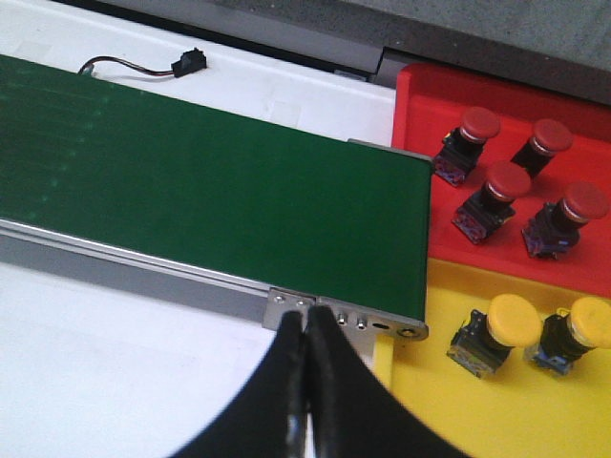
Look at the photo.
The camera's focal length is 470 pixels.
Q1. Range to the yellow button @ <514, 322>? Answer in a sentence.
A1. Seen from the camera, the yellow button @ <514, 322> lies at a depth of 325 mm.

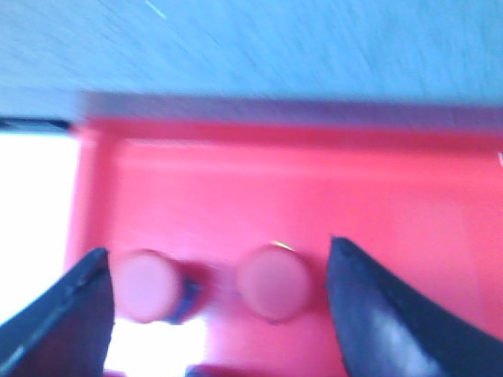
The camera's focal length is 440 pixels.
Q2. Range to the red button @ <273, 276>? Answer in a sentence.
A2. Seen from the camera, the red button @ <273, 276> lies at a depth of 226 mm.

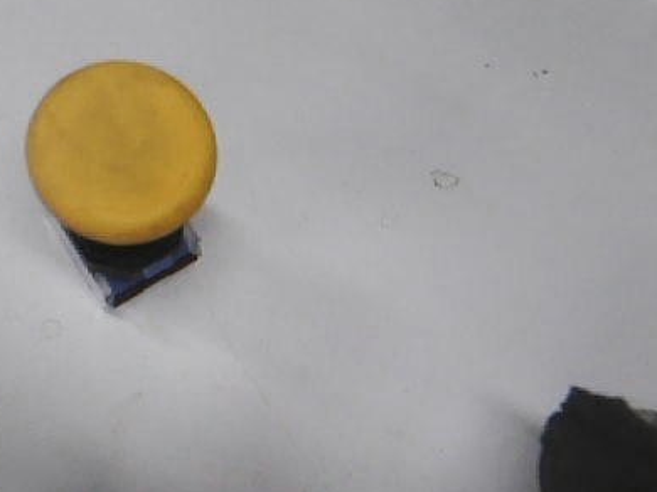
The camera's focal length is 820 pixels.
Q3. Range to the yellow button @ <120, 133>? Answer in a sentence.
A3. Seen from the camera, the yellow button @ <120, 133> lies at a depth of 165 mm.

